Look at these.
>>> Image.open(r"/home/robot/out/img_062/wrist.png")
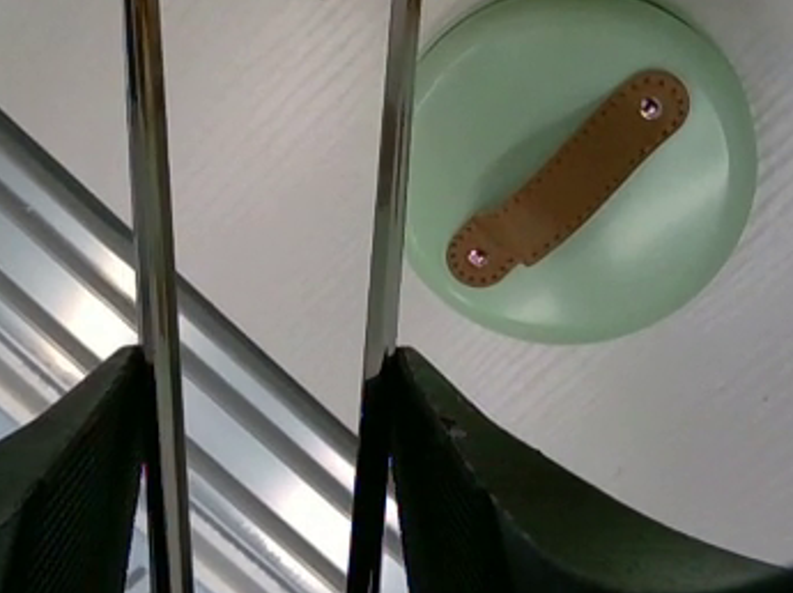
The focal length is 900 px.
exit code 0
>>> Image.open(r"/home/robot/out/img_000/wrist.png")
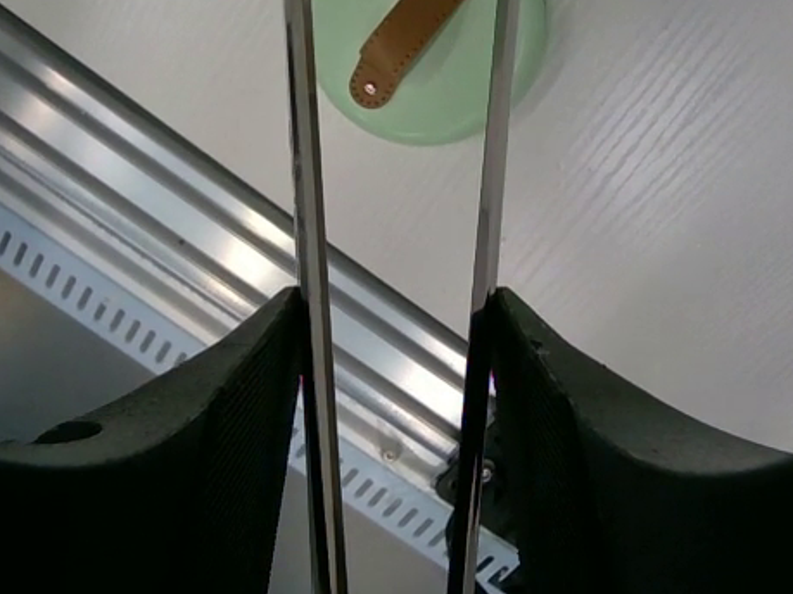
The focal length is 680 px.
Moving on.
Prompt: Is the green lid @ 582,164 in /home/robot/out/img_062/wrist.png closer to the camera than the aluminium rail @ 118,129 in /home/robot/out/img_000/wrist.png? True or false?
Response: True

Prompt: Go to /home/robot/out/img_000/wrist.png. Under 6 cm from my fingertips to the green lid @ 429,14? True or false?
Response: False

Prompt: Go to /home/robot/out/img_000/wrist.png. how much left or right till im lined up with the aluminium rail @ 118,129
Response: Left: 14.8 cm

